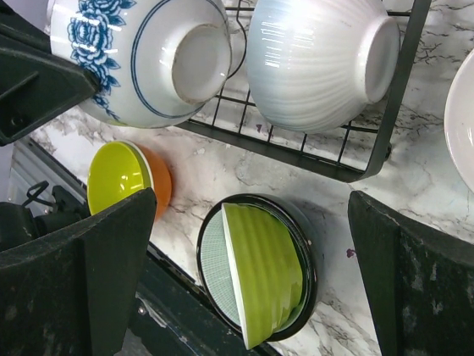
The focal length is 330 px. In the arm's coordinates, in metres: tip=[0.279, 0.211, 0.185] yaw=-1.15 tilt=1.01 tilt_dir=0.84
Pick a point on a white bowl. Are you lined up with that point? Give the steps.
White bowl: at (140, 19)
Where the gripper would land, going straight down: (364, 178)
Error right in the image ≈ -0.053 m
Error up in the image ≈ 0.088 m
Image right, in the arm's axes = (cos(yaw), sin(yaw)) = (cos(-1.15), sin(-1.15)) = (0.408, -0.913)
Image up, in the arm's axes = (-sin(yaw), cos(yaw)) = (0.913, 0.408)
Move = error right * image right + error up * image up = -0.053 * (0.408, -0.913) + 0.088 * (0.913, 0.408) = (0.059, 0.084) m
New position = tip + move = (0.279, 0.211) + (0.059, 0.084) = (0.338, 0.295) m
Distance to move = sqrt(0.059^2 + 0.084^2) = 0.103 m
Lined up (within 0.02 m)? 0.103 >= 0.02, so no
